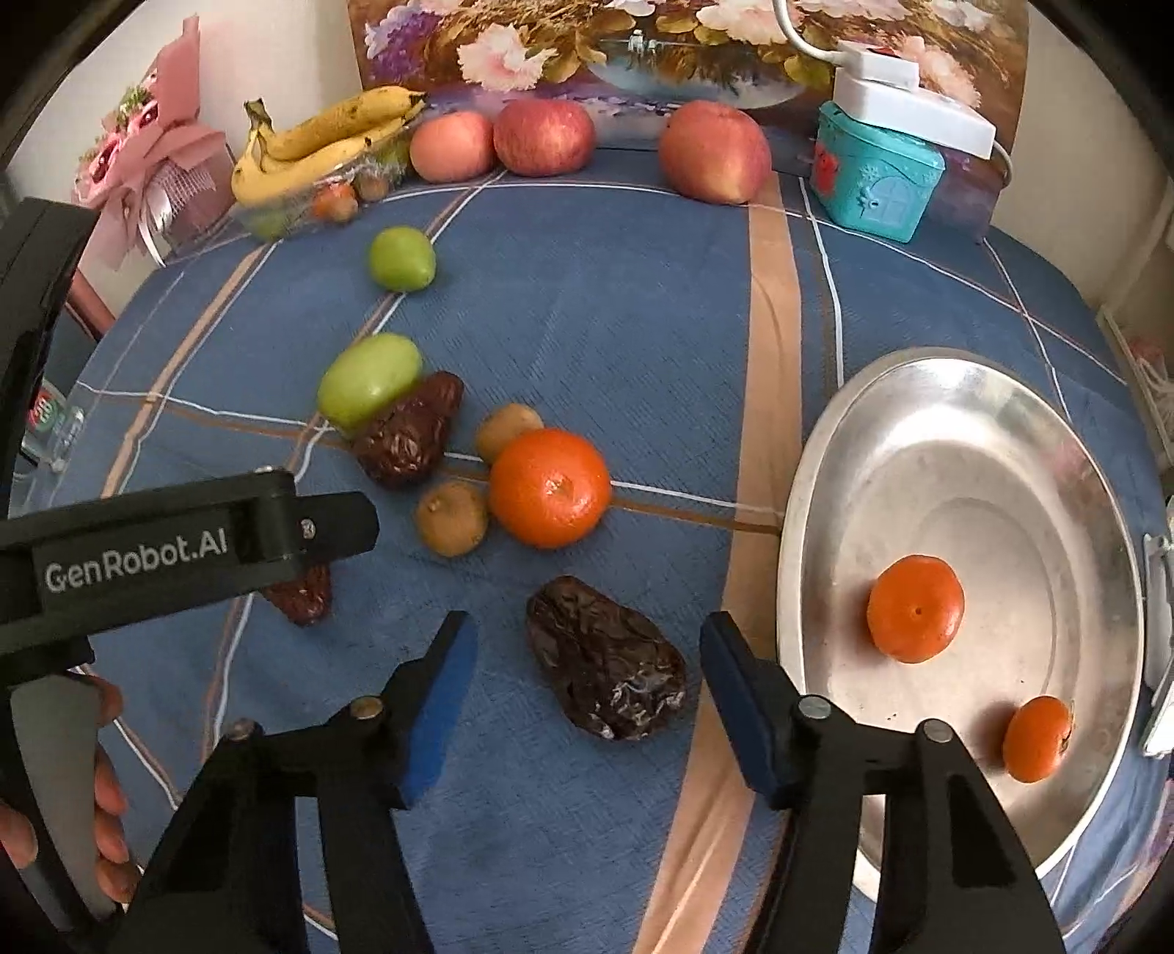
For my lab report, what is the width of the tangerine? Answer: About 1.6 inches.
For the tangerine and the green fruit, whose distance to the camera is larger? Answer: The green fruit is deeper.
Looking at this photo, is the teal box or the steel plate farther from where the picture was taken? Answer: The teal box, by depth.
